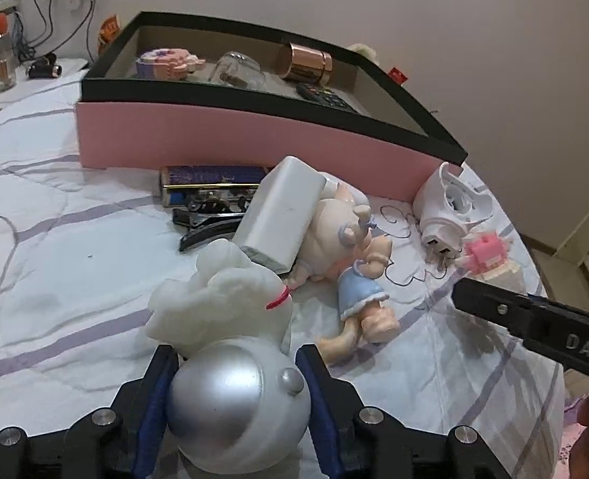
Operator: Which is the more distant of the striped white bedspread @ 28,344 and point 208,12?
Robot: point 208,12
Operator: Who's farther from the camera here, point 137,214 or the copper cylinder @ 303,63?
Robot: the copper cylinder @ 303,63
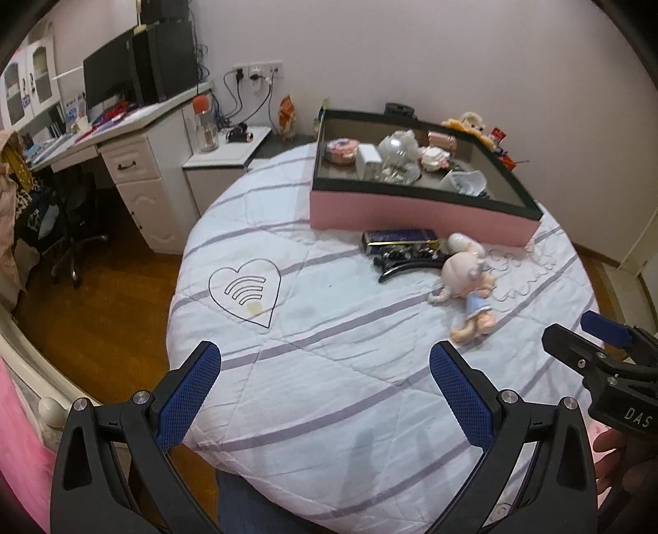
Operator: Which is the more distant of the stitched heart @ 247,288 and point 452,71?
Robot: point 452,71
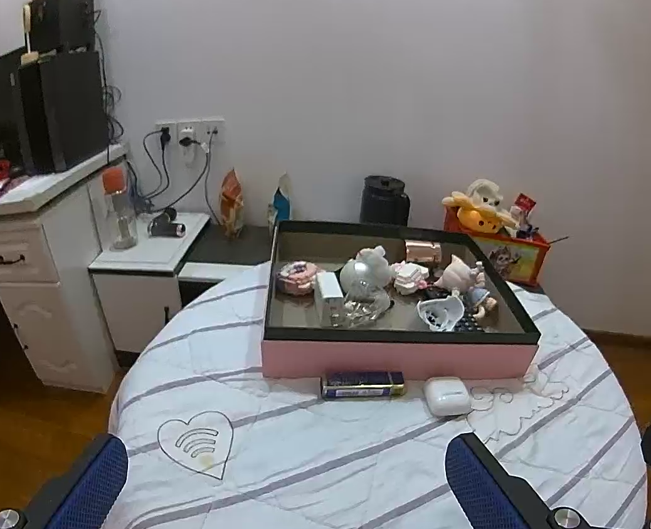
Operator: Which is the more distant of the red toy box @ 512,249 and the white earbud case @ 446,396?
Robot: the red toy box
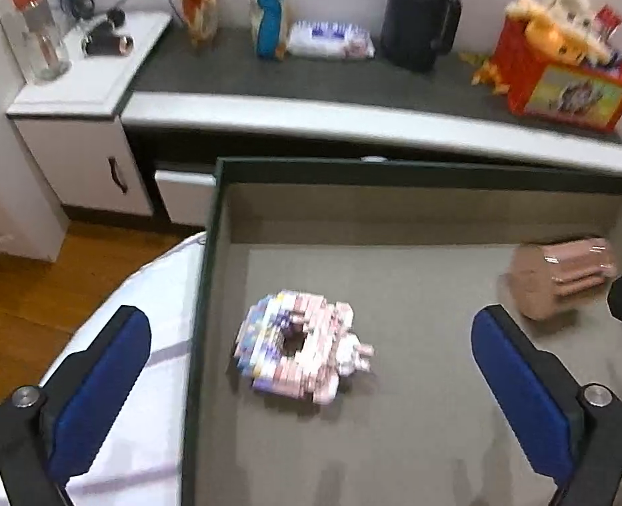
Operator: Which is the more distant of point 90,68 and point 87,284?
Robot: point 87,284
